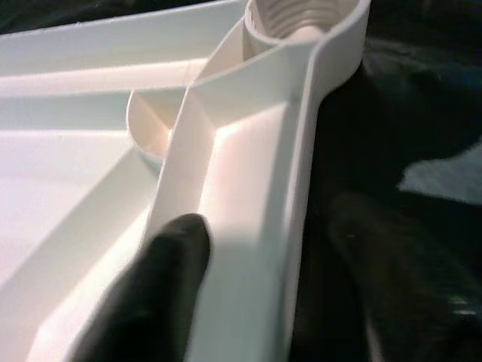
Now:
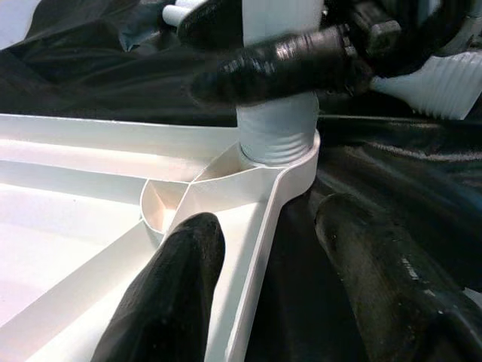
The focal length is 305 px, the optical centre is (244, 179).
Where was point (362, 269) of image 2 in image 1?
on the gripper
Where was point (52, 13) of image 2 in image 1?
out of view
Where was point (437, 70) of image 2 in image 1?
out of view
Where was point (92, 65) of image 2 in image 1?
out of view
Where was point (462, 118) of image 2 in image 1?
out of view
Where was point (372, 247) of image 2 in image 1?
on the gripper
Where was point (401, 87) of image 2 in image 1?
out of view
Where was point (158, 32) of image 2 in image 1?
out of view
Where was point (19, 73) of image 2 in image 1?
out of view
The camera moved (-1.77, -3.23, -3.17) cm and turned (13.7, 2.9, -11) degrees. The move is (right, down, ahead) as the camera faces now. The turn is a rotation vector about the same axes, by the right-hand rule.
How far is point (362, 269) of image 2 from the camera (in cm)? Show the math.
Match in image 1: it moves with the camera, so can't triangulate
Estimated depth ≈ 7.2 cm
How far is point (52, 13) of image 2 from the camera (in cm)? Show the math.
Match in image 1: out of view, so can't triangulate
Estimated depth ≈ 43.2 cm
